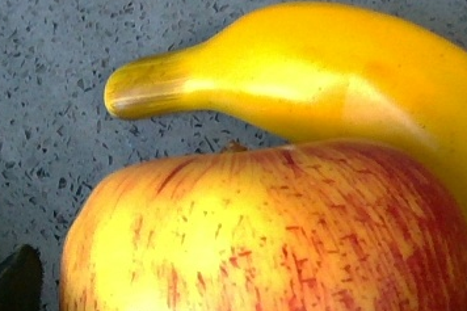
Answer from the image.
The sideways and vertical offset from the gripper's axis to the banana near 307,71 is 0.019 m right and 0.024 m up.
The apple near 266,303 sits 0.037 m from the gripper's fingertips.
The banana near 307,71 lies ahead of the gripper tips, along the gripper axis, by 0.040 m.
